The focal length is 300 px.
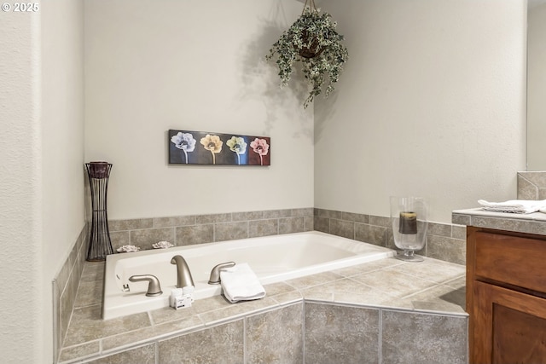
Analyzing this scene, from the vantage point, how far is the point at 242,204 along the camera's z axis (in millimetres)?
2684

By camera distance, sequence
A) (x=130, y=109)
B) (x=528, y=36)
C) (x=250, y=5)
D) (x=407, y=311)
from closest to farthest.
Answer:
(x=407, y=311)
(x=528, y=36)
(x=130, y=109)
(x=250, y=5)

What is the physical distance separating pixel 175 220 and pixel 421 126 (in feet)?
6.42

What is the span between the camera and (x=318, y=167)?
3.04m

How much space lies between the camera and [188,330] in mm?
1131

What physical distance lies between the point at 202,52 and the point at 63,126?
1.53m

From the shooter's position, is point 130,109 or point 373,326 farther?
point 130,109

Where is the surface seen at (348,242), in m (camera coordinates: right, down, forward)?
(0.61, 0.49, 2.45)

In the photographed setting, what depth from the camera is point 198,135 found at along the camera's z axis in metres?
2.43

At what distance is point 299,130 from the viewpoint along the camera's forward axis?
9.84 ft

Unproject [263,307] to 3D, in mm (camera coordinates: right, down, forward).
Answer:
(-42, 543, 1311)

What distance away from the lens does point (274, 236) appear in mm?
2729

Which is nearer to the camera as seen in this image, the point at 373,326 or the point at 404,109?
the point at 373,326

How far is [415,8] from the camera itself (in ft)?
7.09

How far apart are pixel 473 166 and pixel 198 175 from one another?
6.37ft

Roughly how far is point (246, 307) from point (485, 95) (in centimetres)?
181

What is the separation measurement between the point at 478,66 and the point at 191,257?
2.24 metres

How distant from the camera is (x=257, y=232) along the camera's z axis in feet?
8.98

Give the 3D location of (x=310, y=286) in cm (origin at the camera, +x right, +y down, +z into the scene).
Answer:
(19, 54, 156)

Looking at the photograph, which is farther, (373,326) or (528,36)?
(528,36)

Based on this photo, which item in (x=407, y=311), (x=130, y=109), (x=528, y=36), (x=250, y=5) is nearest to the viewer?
(x=407, y=311)

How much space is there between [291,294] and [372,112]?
1.69 metres

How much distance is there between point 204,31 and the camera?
2.48 meters
